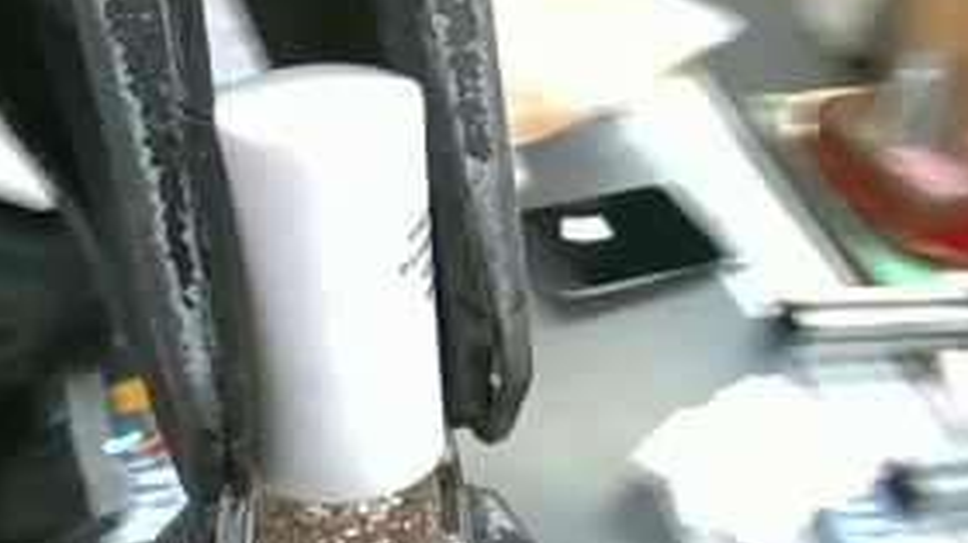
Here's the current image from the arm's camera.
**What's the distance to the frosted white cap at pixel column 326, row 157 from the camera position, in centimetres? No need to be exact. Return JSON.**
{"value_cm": 9}

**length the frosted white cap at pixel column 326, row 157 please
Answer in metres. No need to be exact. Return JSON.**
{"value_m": 0.03}

